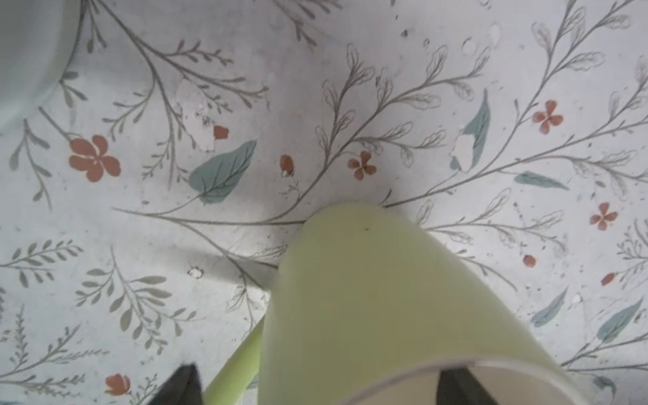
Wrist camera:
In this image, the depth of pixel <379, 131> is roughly 17.1 cm.
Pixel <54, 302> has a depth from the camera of 18.0 cm.
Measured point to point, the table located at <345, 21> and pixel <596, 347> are 22.1 cm apart.
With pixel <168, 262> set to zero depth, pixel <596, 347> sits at 5.5 cm.
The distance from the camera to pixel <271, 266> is 18.8 cm.
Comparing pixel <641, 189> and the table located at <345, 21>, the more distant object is pixel <641, 189>.
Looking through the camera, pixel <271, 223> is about 18.0 cm away.
